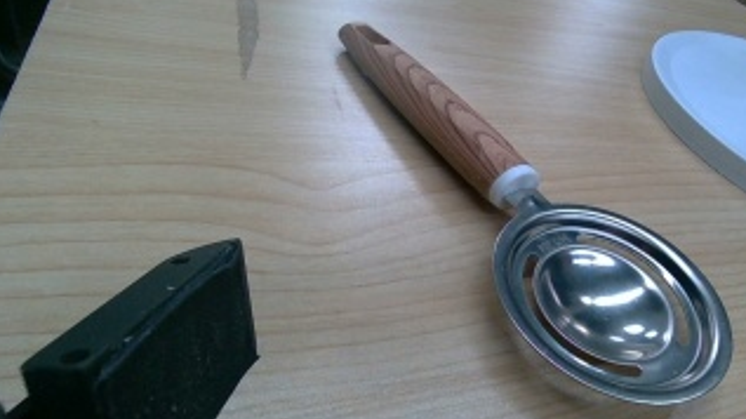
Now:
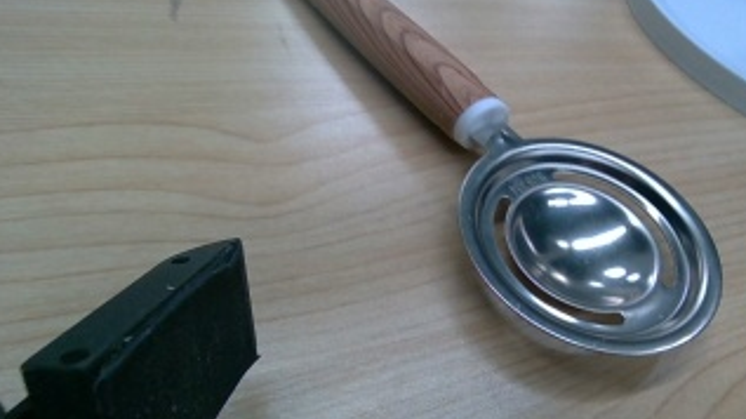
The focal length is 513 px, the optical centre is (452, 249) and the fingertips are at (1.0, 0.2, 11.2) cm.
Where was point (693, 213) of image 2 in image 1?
[704, 280]
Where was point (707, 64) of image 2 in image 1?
[718, 149]
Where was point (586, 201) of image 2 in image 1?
[606, 263]
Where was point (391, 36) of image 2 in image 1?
[437, 105]
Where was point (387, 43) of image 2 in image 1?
[432, 111]
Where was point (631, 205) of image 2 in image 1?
[648, 270]
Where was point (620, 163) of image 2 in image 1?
[638, 231]
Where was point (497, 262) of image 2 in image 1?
[526, 311]
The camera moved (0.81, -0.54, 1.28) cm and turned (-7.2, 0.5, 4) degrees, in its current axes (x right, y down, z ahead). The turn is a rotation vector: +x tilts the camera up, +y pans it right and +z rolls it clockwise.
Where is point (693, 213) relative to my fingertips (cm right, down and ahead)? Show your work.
Match in image 1: (704, 280)
Lens distortion: small, but there's too little parallax to triangulate reliably
Estimated depth ~ 14.7 cm
Right of the camera = (x - centre x) * depth / focal length = (693 - 452) * 14.7 / 513 = 6.9 cm
Down from the camera = (y - centre y) * depth / focal length = (213 - 249) * 14.7 / 513 = -1.0 cm
From the fingertips = (right, down, depth) - fingertips = (6.9, -1.0, 14.7) - (1.0, 0.2, 11.2) = (5.9, -1.2, 3.5) cm
Is that point where the fingertips would close? no
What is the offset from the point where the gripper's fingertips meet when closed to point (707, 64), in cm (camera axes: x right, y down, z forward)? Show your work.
Match in image 1: (718, 149)
Lens distortion: small
With the camera's turn undone = (718, 149) rotated by (7.2, -0.5, -4) degrees = (712, 62)
Shift in x = 712 - 707 = 5 px, too small to triangulate
Estimated depth ~ 22.2 cm
Right of the camera = (x - centre x) * depth / focal length = (707 - 452) * 22.2 / 513 = 11.0 cm
Down from the camera = (y - centre y) * depth / focal length = (64 - 249) * 22.2 / 513 = -8.0 cm
From the fingertips = (right, down, depth) - fingertips = (11.0, -8.0, 22.2) - (1.0, 0.2, 11.2) = (10.0, -8.2, 11.0) cm
Is that point where the fingertips would close? no
